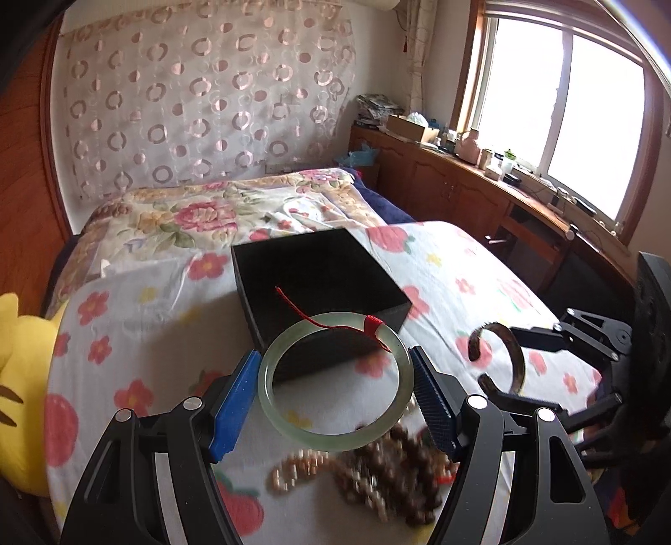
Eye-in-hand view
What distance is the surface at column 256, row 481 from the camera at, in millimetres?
136 millimetres.
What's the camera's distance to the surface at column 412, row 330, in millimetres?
261 millimetres.
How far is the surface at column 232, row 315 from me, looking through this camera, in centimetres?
24.3 centimetres.
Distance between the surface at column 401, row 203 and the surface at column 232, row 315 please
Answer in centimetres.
172.9 centimetres.
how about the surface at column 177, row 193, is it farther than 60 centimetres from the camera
Yep.
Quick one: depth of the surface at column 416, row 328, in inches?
10.4 inches.
